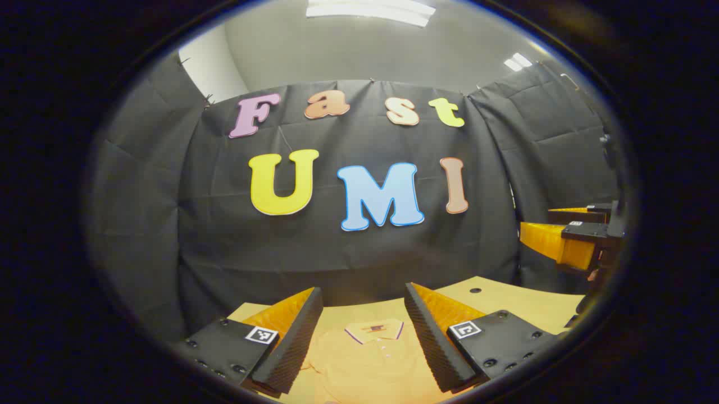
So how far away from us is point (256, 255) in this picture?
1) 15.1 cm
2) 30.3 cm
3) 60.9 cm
3) 60.9 cm
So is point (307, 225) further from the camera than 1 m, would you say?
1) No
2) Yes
1) No
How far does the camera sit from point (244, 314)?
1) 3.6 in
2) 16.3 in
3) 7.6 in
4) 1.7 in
2) 16.3 in
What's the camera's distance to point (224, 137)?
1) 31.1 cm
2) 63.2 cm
2) 63.2 cm
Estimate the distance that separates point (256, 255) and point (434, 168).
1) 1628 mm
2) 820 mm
2) 820 mm
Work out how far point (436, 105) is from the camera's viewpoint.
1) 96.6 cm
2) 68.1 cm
2) 68.1 cm
